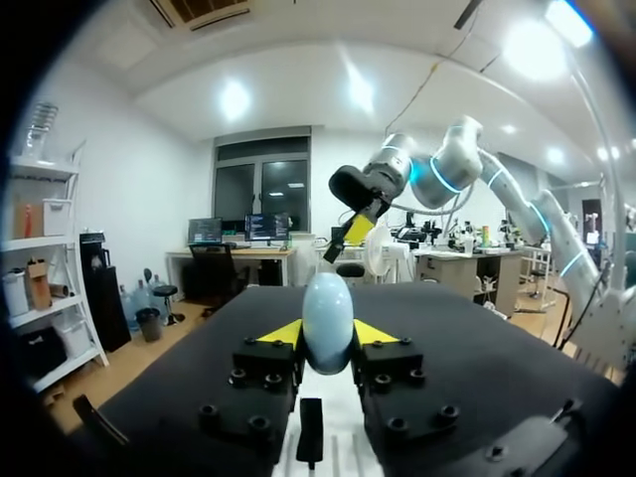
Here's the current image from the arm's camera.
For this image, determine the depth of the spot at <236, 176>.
2.940 metres
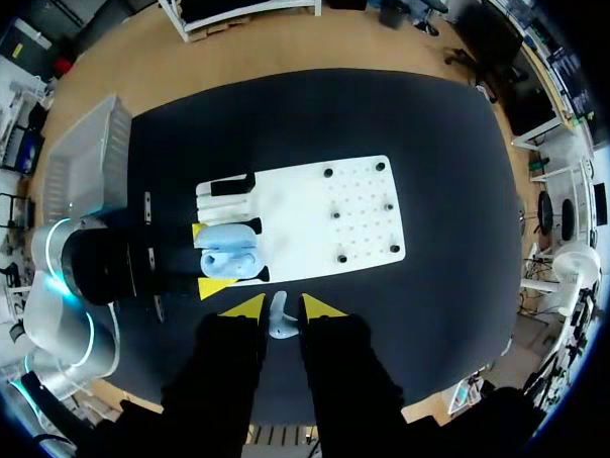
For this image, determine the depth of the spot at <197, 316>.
0.290 metres
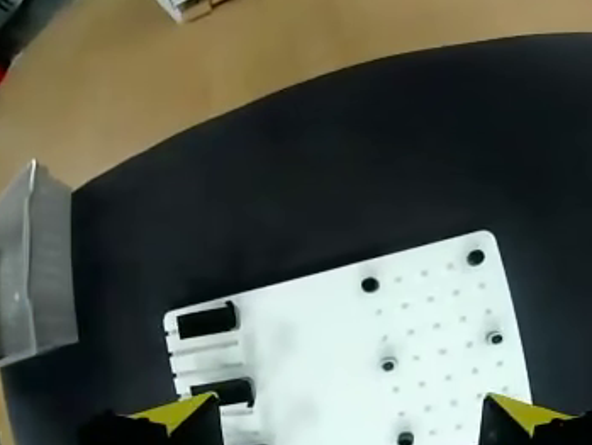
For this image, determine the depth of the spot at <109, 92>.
1.750 metres
